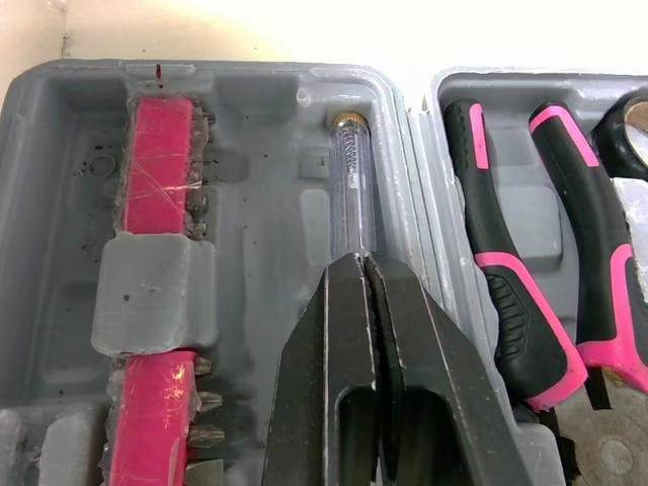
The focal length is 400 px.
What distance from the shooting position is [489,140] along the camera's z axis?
0.453 ft

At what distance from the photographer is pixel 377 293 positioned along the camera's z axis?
0.253 ft

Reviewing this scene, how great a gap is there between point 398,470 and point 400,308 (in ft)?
0.083

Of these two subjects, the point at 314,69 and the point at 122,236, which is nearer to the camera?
the point at 122,236

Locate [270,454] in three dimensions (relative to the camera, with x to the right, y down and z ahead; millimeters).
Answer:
(-7, 27, 50)

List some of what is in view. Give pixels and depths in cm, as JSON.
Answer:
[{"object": "screwdriver", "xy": [349, 192], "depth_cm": 12.3}, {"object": "case", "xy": [61, 76], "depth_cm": 12.0}]

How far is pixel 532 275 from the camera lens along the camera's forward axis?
0.124m

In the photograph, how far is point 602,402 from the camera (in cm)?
10.5

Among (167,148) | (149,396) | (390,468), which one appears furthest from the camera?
(167,148)

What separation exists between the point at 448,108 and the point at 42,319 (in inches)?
5.51

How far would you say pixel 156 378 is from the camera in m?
0.097

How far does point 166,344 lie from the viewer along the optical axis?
0.323 ft

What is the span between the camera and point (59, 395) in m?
0.101

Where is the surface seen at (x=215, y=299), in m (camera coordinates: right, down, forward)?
(-0.030, 0.016, 0.109)

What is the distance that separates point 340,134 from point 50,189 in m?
0.090

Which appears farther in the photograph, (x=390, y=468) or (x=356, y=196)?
(x=356, y=196)

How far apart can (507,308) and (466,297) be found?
13mm

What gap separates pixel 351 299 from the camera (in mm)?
72
